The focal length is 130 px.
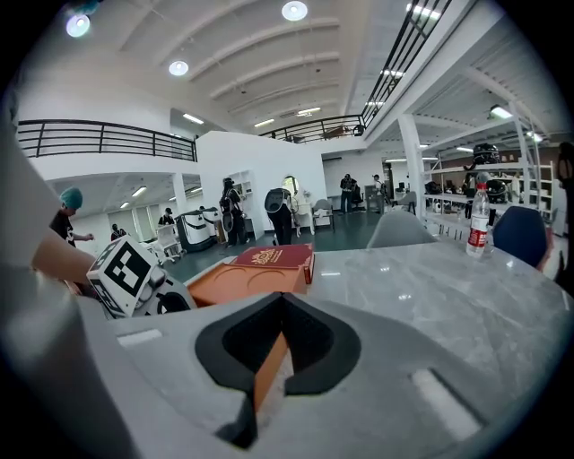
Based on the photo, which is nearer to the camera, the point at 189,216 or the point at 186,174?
the point at 189,216

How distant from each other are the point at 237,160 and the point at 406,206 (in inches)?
163.20

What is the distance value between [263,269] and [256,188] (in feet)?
11.534

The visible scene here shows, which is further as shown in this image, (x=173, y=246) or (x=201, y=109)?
(x=201, y=109)

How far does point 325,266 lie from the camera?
1.370 ft

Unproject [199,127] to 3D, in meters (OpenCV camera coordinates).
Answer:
(-3.550, -4.102, 4.377)

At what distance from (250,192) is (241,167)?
2.545ft

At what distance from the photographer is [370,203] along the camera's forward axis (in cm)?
465.1

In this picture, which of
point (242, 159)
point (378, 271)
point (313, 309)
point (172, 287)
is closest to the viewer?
point (313, 309)

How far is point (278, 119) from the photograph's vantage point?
19.161 feet

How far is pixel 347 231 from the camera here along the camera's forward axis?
115.78 inches

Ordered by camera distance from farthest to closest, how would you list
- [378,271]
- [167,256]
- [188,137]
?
[188,137] → [167,256] → [378,271]

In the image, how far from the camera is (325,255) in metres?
0.486

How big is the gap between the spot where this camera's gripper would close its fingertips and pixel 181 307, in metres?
0.221

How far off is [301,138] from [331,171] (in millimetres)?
1673

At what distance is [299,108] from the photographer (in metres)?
5.445

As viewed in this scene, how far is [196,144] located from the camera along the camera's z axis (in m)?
3.698

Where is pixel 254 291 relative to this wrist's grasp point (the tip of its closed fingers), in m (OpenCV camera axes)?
(-0.052, 0.077, 0.140)

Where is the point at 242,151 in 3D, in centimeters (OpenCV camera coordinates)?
(-116.8, -206.0, 342.3)

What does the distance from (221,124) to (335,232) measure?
21.091 feet

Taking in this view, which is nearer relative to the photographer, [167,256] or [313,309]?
[313,309]

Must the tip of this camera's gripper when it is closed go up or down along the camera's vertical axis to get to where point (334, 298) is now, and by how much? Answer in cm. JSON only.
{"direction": "down", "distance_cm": 11.2}

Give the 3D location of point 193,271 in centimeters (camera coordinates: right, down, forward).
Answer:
(-167.2, 83.7, 214.5)

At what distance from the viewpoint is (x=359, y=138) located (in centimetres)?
373.0

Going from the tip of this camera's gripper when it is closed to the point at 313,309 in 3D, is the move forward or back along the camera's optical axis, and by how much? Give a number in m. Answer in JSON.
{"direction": "back", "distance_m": 0.032}

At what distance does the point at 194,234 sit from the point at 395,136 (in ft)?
21.013

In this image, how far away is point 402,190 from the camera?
454.5 centimetres
